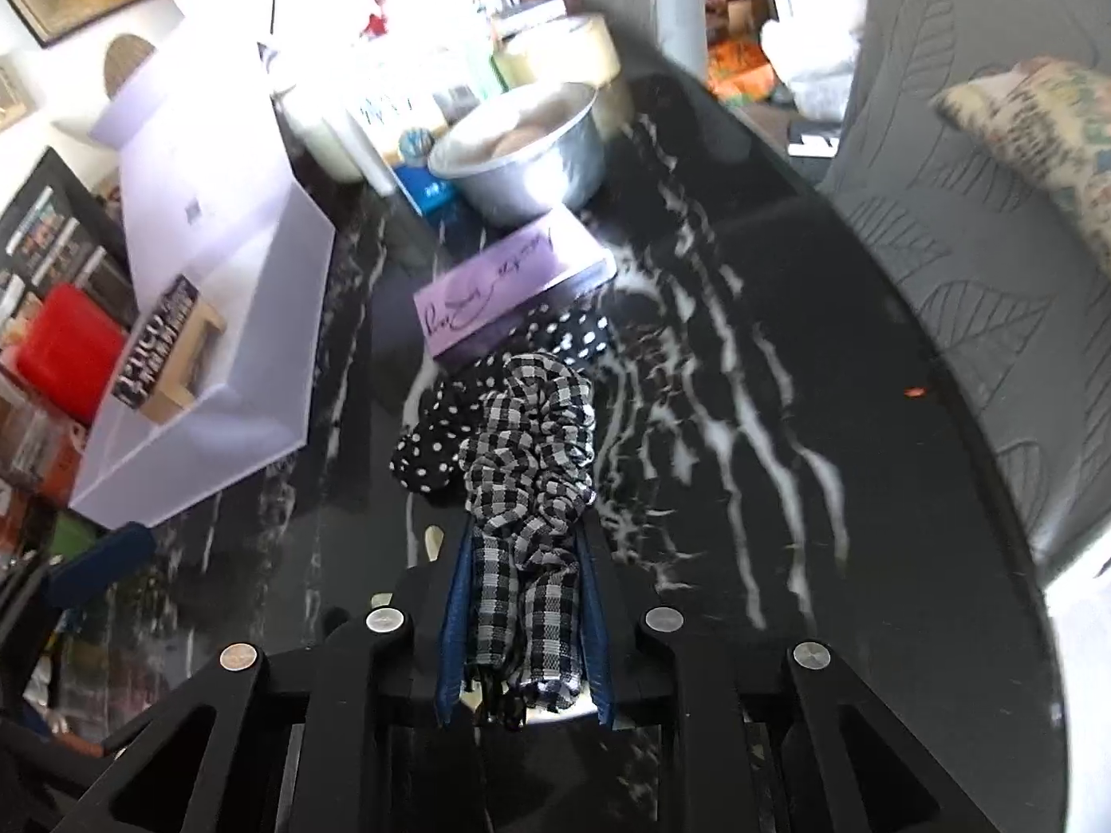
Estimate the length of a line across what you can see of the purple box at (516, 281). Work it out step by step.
Actual span ≈ 8.9 cm
Opposite edges: (424, 337), (592, 237)
Span in the image = sqrt((592 - 424)^2 + (337 - 237)^2) = 196 px
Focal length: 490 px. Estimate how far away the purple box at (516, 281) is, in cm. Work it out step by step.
Distance = focal length * actual span / span in the image = 490 * 8.9 / 196 = 22.2 cm
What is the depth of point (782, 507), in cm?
13.4
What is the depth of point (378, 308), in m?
0.281
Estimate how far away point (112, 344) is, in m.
0.334
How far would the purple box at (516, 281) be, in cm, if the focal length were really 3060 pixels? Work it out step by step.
Distance = focal length * actual span / span in the image = 3060 * 8.9 / 196 = 138.9 cm
